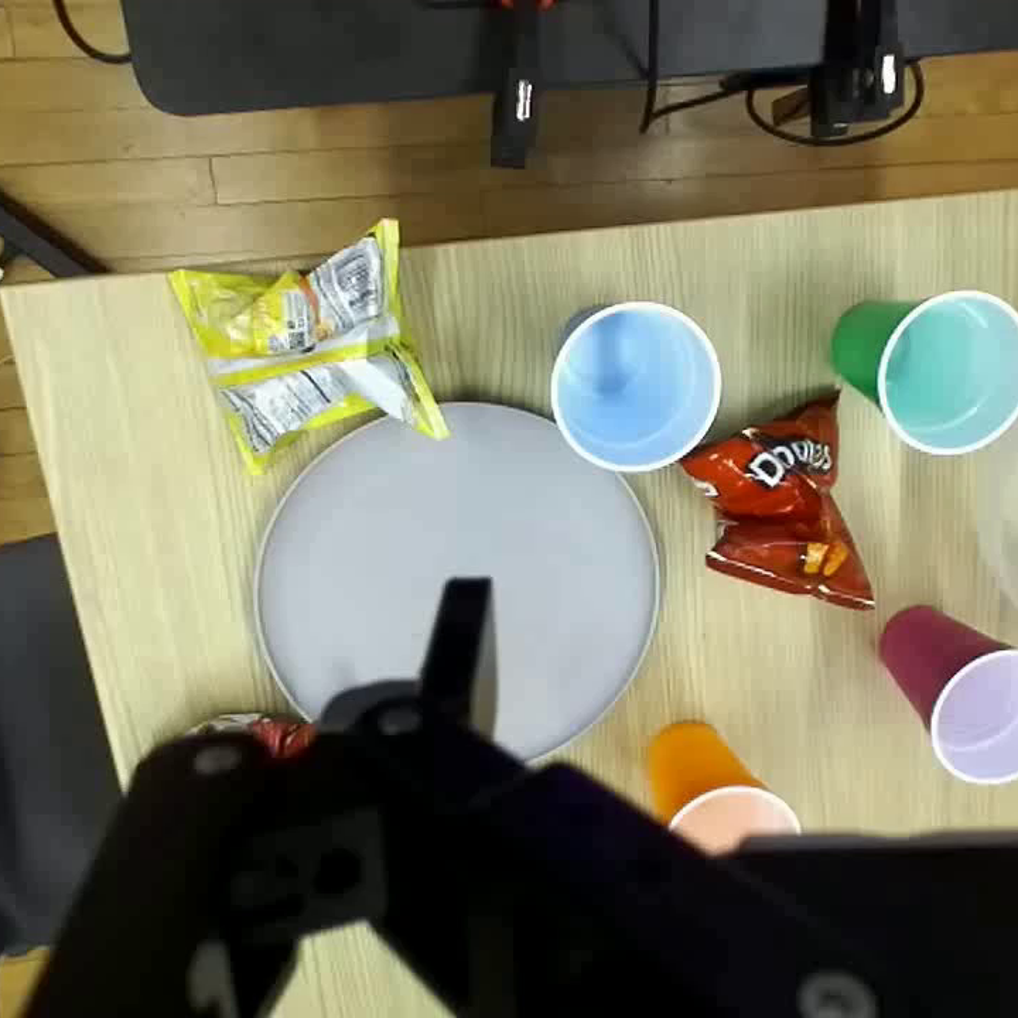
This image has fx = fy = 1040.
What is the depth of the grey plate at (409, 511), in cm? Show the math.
Actual size ≈ 26.6 cm
Edge pixels: (265, 535), (656, 609)
Size in pixels = √((656 - 265)² + (609 - 535)²) = 398 px
Distance from the camera = focal length · actual size / size in pixels = 1040 · 26.6 / 398 = 69.5 cm
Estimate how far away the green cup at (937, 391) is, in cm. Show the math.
Actual size ≈ 9.8 cm
Edge pixels: (926, 300), (945, 454)
Size in pixels = √((945 - 926)² + (454 - 300)²) = 155 px
Distance from the camera = focal length · actual size / size in pixels = 1040 · 9.8 / 155 = 65.8 cm
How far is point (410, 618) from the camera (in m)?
0.696
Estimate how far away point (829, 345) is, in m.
0.683
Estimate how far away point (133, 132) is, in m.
1.297
